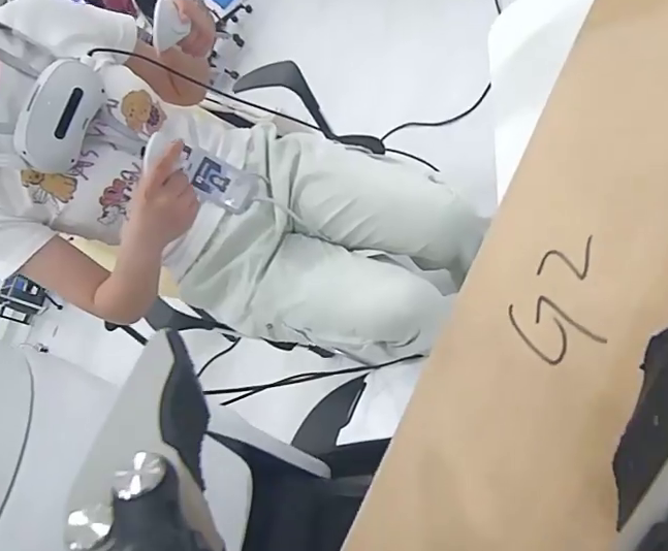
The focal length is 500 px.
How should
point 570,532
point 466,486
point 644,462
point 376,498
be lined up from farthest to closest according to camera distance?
1. point 376,498
2. point 466,486
3. point 570,532
4. point 644,462

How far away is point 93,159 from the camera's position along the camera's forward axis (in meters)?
0.804

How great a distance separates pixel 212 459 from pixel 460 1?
5.932ft

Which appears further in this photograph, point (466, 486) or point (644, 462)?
point (466, 486)

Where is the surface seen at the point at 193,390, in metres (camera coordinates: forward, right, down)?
(0.110, -0.030, 0.025)

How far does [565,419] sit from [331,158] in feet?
2.450

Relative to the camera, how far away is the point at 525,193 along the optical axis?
0.197m

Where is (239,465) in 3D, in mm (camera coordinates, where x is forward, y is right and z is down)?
(430, -84, 164)

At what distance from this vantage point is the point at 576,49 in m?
0.200

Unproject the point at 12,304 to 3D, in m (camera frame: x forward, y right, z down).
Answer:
(4.681, -2.764, 0.268)

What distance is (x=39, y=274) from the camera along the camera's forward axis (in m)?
0.841

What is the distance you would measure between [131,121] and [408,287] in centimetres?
48.5

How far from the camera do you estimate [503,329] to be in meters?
0.183

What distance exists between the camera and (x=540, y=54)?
45.7cm

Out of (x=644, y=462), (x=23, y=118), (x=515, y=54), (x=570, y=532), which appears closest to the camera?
(x=644, y=462)

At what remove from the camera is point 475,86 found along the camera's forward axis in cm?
147.9

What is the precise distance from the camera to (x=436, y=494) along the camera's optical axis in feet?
0.596

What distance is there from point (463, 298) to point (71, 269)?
771 millimetres

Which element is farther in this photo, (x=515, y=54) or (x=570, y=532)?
(x=515, y=54)

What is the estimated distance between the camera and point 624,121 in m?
0.166

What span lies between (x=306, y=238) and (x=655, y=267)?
29.42 inches

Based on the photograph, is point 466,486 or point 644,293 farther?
point 466,486

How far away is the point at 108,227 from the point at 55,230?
0.089 meters
